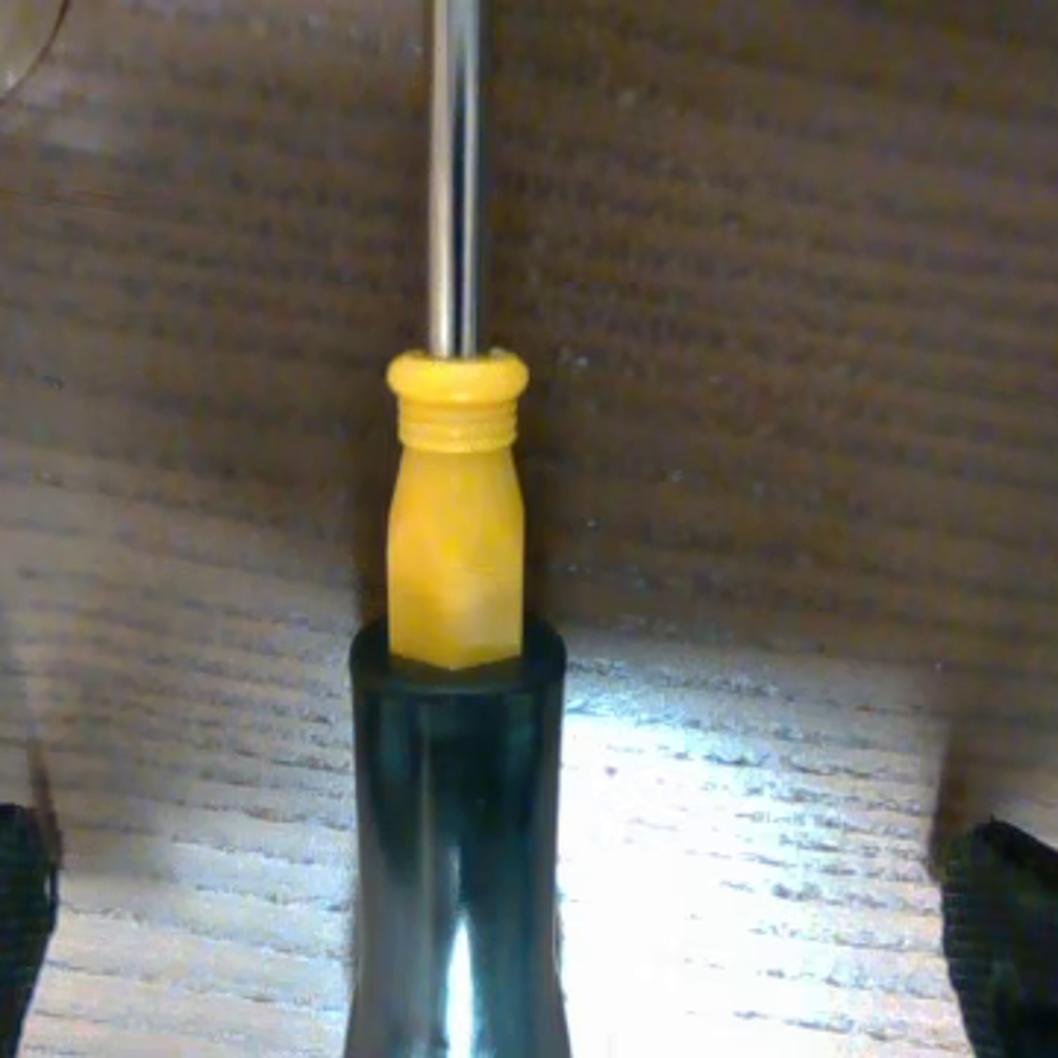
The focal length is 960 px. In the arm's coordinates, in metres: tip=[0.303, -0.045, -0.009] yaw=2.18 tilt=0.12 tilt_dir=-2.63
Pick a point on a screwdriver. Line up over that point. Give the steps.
Screwdriver: at (459, 662)
Where the gripper would land: (494, 868)
Error right in the image ≈ -0.003 m
Error up in the image ≈ 0.027 m
Image right, in the arm's axes = (cos(yaw), sin(yaw)) = (cos(2.18), sin(2.18)) = (-0.572, 0.820)
Image up, in the arm's axes = (-sin(yaw), cos(yaw)) = (-0.820, -0.572)
Move = error right × image right + error up × image up = -0.003 × (-0.572, 0.820) + 0.027 × (-0.820, -0.572) = (-0.020, -0.018) m
Goal = tip + move = (0.303, -0.045) + (-0.020, -0.018) = (0.283, -0.063) m
Distance to move = √((-0.020)² + (-0.018)²) = 0.027 m
Lined up to begin with (within 0.02 m)? 0.027 ≥ 0.02, so no
